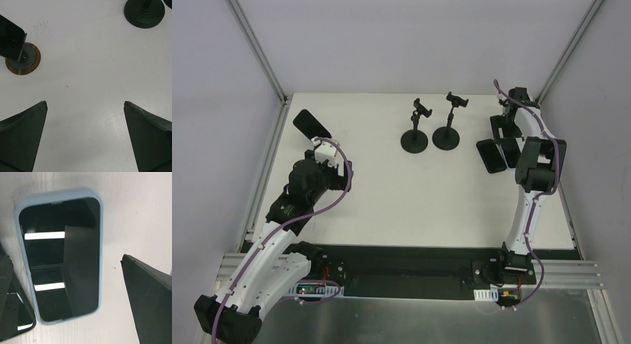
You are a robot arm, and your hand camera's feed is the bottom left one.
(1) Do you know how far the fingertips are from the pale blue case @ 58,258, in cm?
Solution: The pale blue case @ 58,258 is 3.3 centimeters away.
